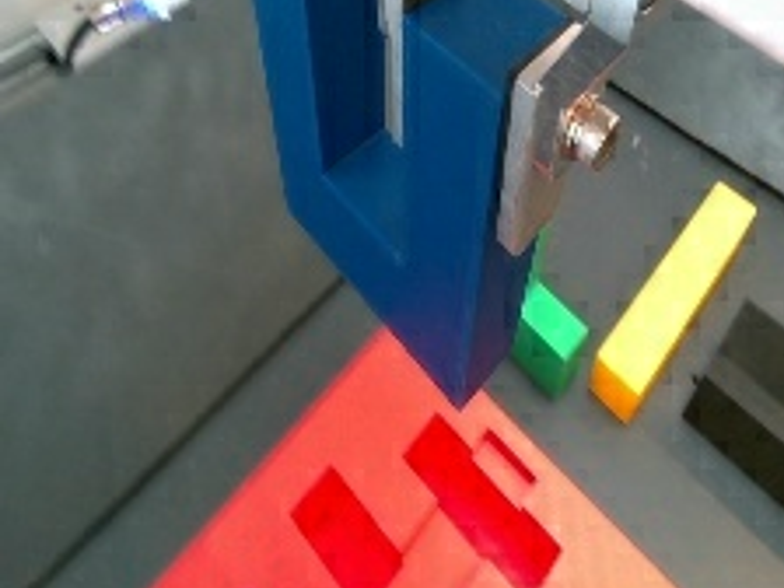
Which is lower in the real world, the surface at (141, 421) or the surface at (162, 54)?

surface at (141, 421)

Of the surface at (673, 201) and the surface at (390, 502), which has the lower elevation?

surface at (673, 201)

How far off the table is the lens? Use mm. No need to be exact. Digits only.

386

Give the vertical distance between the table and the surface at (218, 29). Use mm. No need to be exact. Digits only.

143

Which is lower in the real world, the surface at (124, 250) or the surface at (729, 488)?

surface at (729, 488)

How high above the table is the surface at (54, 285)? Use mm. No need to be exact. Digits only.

97

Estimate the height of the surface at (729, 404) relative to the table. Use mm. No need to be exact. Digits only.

43

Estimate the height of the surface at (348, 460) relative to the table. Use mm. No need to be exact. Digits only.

54

